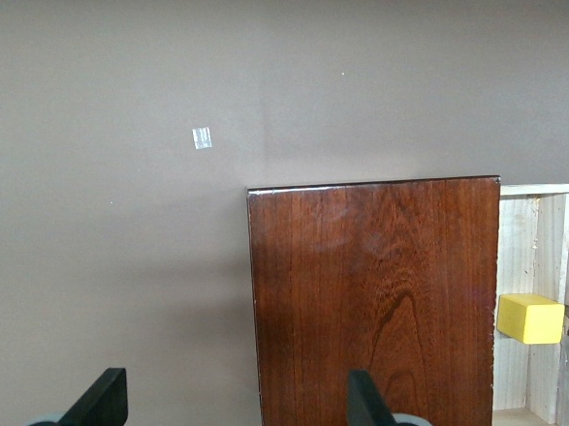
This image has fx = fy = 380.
you're the gripper. is the yellow block less than 20 centimetres from your fingertips?
nope
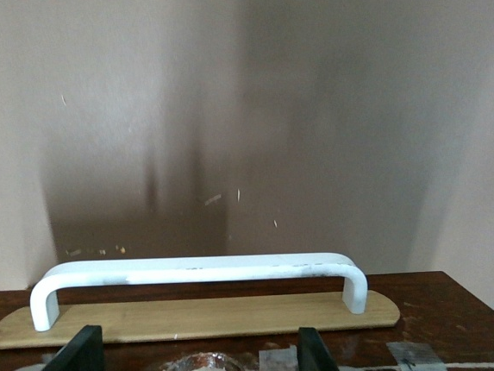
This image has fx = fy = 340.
you're the gripper. is the handle less than 3 centimetres from your fingertips?
nope
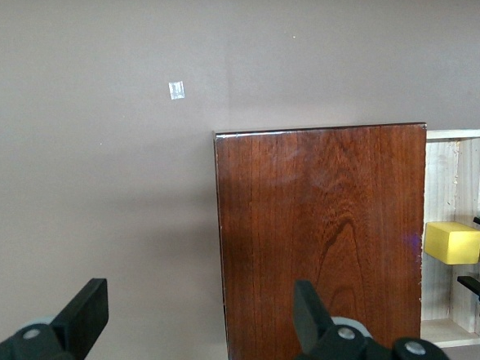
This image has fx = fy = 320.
you're the gripper. is the yellow block less than 80 centimetres from your fingertips?
yep
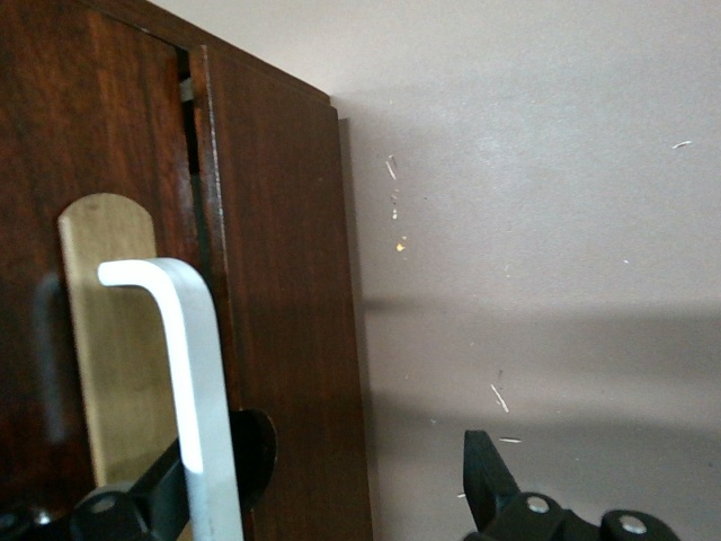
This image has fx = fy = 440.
you're the gripper. is the handle less than 4 centimetres from your fingertips?
nope
